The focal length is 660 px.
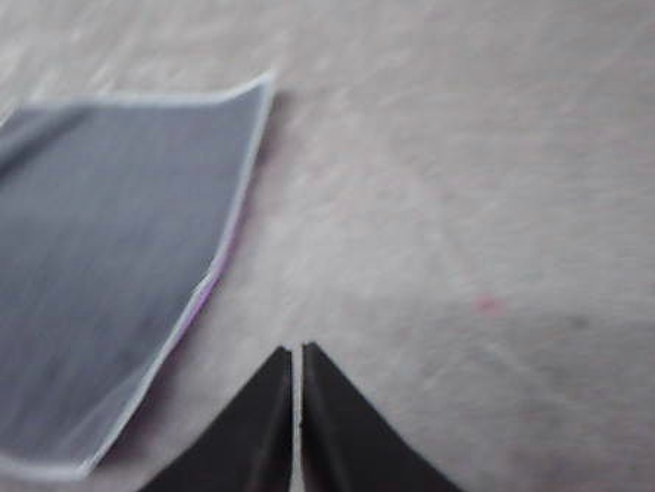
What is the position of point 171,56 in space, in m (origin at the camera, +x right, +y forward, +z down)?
(-0.113, 0.473, -0.137)

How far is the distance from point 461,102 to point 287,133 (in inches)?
4.04

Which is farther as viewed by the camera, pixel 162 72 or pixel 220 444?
pixel 162 72

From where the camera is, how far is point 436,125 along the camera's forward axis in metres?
0.369

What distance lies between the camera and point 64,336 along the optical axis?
35.9cm

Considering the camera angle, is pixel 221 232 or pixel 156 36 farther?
pixel 156 36

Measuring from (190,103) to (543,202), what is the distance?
238mm

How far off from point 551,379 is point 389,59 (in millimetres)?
218

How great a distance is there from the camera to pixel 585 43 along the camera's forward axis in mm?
371

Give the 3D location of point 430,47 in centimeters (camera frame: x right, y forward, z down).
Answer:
(6.3, 40.3, -12.1)

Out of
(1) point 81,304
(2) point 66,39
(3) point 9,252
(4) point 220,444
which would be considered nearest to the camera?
(4) point 220,444

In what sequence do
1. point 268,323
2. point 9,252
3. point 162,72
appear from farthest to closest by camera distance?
point 162,72 > point 9,252 > point 268,323

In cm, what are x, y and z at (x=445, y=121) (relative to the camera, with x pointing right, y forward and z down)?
(6.5, 36.8, -6.9)

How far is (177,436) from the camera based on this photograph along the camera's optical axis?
31.2cm

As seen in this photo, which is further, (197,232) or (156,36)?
(156,36)

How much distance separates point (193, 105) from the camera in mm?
437

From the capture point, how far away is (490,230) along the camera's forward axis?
1.066 feet

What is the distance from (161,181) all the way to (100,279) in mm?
71

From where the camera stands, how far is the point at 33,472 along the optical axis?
12.64 inches

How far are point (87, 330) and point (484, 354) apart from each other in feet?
0.681

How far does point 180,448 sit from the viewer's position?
12.14 inches

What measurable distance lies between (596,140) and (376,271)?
12.7 cm

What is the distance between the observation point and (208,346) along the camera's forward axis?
333 millimetres
